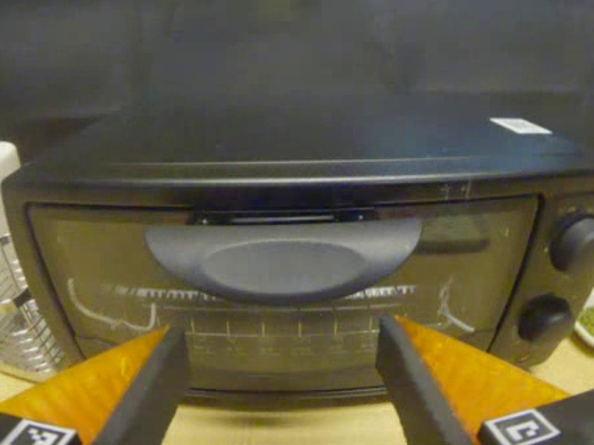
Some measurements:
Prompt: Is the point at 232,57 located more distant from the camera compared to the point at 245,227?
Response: Yes

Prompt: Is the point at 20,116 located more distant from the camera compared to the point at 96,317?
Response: Yes

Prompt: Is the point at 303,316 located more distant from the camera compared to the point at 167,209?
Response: Yes

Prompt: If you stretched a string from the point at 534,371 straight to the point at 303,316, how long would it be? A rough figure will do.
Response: 9 inches

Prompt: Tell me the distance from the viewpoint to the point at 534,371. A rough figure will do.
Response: It's 12 inches away.

